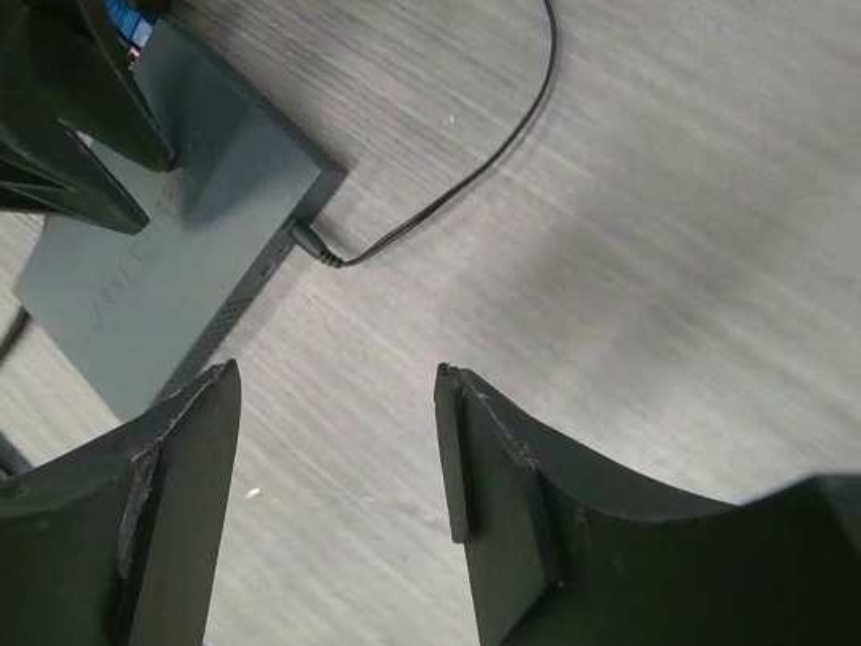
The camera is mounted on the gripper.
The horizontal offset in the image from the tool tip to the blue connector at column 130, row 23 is nine centimetres left.
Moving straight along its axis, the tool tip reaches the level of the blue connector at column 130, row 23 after nineteen centimetres.
